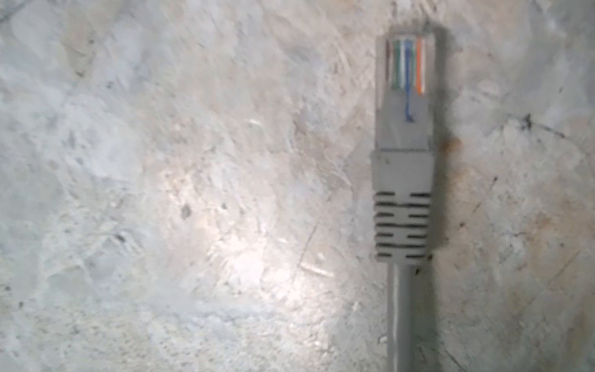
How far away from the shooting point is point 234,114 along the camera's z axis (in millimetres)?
97

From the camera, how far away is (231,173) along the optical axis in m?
0.099

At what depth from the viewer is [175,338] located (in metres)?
0.109

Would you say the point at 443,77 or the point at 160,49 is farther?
the point at 160,49

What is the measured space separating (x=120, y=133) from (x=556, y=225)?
101 mm

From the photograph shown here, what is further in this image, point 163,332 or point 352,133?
point 163,332

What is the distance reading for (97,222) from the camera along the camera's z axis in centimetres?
11.2

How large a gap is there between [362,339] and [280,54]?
0.064m

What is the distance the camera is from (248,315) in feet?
0.333

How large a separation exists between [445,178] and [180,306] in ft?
0.233

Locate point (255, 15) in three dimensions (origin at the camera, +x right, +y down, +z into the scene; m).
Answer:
(-0.008, -0.034, 0.093)

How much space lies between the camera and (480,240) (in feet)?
0.266

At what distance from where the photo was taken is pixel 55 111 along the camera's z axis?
111mm

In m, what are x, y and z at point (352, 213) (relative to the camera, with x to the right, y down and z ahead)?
(0.013, 0.006, 0.090)

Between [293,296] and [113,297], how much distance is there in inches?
1.83

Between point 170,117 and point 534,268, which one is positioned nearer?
point 534,268

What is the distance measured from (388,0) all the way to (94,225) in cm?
8.6

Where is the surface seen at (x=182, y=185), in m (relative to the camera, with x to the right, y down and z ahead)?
(-0.025, 0.000, 0.103)

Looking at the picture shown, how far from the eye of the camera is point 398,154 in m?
0.076

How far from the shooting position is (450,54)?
0.080 meters

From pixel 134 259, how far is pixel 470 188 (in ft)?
0.270
